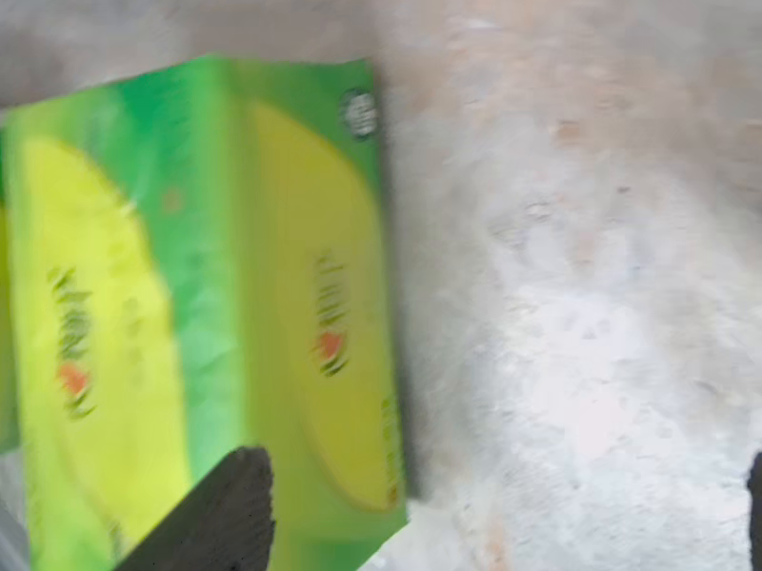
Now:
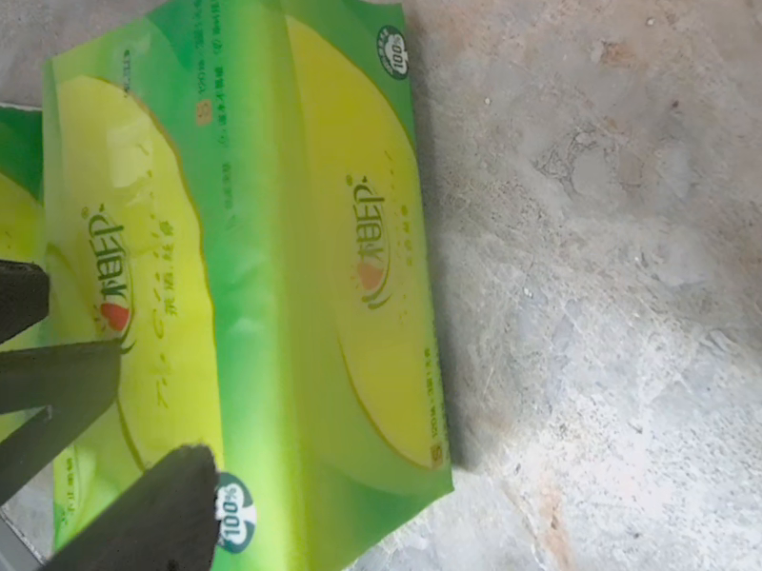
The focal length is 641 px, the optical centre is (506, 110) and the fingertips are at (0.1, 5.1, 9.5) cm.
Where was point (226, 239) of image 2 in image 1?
[193, 324]
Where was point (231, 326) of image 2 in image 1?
[199, 408]
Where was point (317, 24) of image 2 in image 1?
[281, 101]
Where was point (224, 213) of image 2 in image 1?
[191, 299]
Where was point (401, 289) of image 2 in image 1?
[360, 349]
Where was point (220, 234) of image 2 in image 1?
[187, 318]
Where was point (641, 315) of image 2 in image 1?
[583, 383]
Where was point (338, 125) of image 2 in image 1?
[301, 205]
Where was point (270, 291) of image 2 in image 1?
[235, 375]
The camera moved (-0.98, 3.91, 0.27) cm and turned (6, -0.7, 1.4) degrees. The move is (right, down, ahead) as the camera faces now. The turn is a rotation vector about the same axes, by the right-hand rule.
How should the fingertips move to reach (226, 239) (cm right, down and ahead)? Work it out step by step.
Same point in image 1: (193, 324)
Lens distortion: small
With the camera's turn undone = (193, 324) rotated by (-6, 0.7, -1.4) degrees = (196, 408)
Parallax in y = 408 − 239 = 169 px
Pixels from centre = 408 − 110 = 298 px
Depth = (focal length × move down − pixels from centre × move ahead) / parallax = (641 × 3.91 − 298 × 0.27) / 169 = (2506.31 − 80.46) / 169 = 2425.85 / 169 = 14.4 cm
Right of the camera ≈ -6.3 cm
Down from the camera ≈ 2.7 cm
From the fingertips = (right, down, depth) − fingertips = (-6.3, 2.7, 14.4) − (0.1, 5.1, 9.5) = (-6.4, -2.4, 4.9) cm
Between the fingers? no
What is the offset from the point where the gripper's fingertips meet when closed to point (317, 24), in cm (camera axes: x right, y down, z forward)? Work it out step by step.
Same point in image 1: (281, 101)
Lens distortion: small
With the camera's turn undone = (281, 101) rotated by (-6, 0.7, -1.4) degrees = (289, 174)
Parallax in y = 174 − 24 = 150 px
Pixels from centre = 174 − 110 = 64 px
Depth = (focal length × move down − pixels from centre × move ahead) / parallax = (641 × 3.91 − 64 × 0.27) / 150 = (2506.31 − 17.28) / 150 = 2489.03 / 150 = 16.6 cm
Right of the camera = (x − centre x) × depth / focal length = (317 − 506) × 16.6 / 641 = -4.9 cm
Down from the camera = (y − centre y) × depth / focal length = (24 − 110) × 16.6 / 641 = -2.2 cm
From the fingertips = (right, down, depth) − fingertips = (-4.9, -2.2, 16.6) − (0.1, 5.1, 9.5) = (-5.0, -7.3, 7.1) cm
Between the fingers? no
